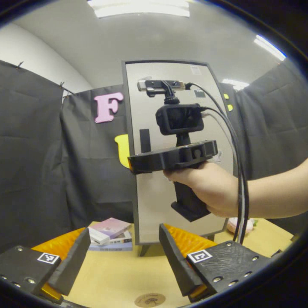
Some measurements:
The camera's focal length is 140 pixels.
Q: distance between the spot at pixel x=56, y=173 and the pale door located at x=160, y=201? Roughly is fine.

98 centimeters

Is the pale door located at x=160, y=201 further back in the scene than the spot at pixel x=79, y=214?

nope

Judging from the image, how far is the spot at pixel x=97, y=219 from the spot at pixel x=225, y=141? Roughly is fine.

115 centimeters

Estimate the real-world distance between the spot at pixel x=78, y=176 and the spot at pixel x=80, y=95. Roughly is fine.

97 centimeters

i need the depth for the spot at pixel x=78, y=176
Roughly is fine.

103 centimeters

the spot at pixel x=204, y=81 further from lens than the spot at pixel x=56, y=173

nope

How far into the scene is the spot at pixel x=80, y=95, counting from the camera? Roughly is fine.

119 centimeters

